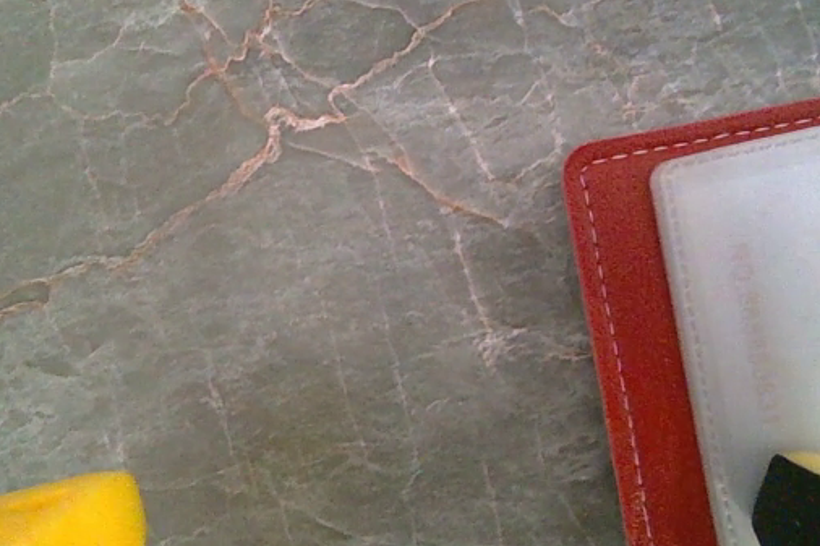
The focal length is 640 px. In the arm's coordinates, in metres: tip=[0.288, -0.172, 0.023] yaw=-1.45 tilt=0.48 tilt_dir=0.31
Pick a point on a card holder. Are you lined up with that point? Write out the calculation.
Card holder: pixel (623, 394)
Going straight down, the gripper lands at: (460, 457)
Error right in the image ≈ 0.027 m
Error up in the image ≈ 0.011 m
Image right, in the arm's axes = (cos(yaw), sin(yaw)) = (cos(-1.45), sin(-1.45)) = (0.121, -0.993)
Image up, in the arm's axes = (-sin(yaw), cos(yaw)) = (0.993, 0.121)
Move = error right × image right + error up × image up = 0.027 × (0.121, -0.993) + 0.011 × (0.993, 0.121) = (0.014, -0.025) m
New position = tip + move = (0.288, -0.172) + (0.014, -0.025) = (0.302, -0.197) m
Length of the move = √(0.014² + (-0.025)²) = 0.029 m
Lined up (within 0.02 m)? 0.029 ≥ 0.02, so no
